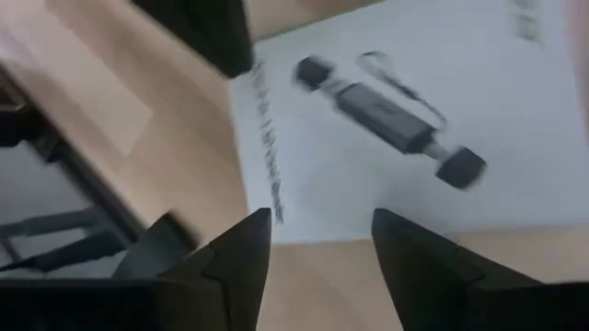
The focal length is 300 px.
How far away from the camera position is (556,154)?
0.346 feet

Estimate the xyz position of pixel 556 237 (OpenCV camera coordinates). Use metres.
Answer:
(0.098, 0.026, 0.111)

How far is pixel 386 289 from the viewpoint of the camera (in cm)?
13.3

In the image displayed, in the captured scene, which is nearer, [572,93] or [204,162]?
[572,93]

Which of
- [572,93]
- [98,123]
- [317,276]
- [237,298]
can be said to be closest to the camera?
[237,298]

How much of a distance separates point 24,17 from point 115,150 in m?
0.114

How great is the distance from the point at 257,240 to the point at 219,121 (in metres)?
0.090

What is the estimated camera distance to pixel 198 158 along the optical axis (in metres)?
0.160

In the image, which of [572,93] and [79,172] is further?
[79,172]

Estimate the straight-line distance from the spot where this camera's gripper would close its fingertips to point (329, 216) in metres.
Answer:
0.028

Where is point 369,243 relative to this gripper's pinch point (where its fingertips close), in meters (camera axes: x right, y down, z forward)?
(0.023, 0.015, 0.025)

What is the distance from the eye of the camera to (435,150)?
119 millimetres

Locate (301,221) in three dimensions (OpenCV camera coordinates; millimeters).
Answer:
(3, 25, 142)

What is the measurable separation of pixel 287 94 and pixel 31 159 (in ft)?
0.624

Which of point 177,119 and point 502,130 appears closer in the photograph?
point 502,130

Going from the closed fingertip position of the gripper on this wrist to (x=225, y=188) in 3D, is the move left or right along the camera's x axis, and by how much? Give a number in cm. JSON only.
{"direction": "left", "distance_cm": 4.7}

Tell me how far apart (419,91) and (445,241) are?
0.218ft

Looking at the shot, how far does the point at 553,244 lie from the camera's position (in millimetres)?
112

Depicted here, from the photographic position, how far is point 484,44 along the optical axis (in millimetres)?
111

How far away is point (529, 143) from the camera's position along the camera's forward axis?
10.8 centimetres

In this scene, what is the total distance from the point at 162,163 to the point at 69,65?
0.305 ft

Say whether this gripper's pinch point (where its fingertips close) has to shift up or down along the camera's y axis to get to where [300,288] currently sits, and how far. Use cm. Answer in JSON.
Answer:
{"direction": "down", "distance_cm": 4.1}

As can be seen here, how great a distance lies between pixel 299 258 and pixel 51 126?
184 millimetres

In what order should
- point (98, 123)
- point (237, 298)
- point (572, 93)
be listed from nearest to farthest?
point (237, 298) → point (572, 93) → point (98, 123)

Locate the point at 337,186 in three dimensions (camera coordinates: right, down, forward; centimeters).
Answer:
(1.9, 0.8, 13.5)

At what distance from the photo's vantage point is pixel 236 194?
6.07 inches

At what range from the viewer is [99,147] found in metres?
0.183
